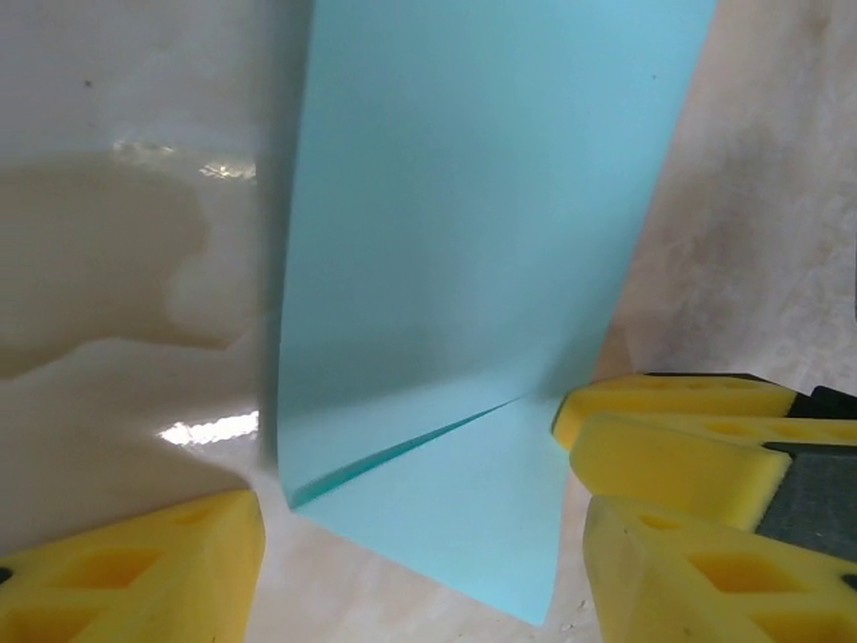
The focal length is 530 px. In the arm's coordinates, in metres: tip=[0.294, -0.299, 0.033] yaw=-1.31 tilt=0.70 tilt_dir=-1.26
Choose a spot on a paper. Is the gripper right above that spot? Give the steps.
Paper: pixel (486, 137)
Spot straight below the gripper: (367, 467)
Gap right in the picture ≈ 0.028 m
Gap up in the picture ≈ 0.062 m
Picture right, in the arm's axes = (cos(yaw), sin(yaw)) = (cos(-1.31), sin(-1.31)) = (0.258, -0.966)
Picture up, in the arm's axes = (-sin(yaw), cos(yaw)) = (0.966, 0.258)
Move = gap right * picture right + gap up * picture up = 0.028 * (0.258, -0.966) + 0.062 * (0.966, 0.258) = (0.067, -0.011) m
New position = tip + move = (0.294, -0.299) + (0.067, -0.011) = (0.361, -0.310) m
Distance to move = sqrt(0.067^2 + (-0.011)^2) = 0.068 m
Lined up (within 0.02 m)? 0.068 >= 0.02, so no
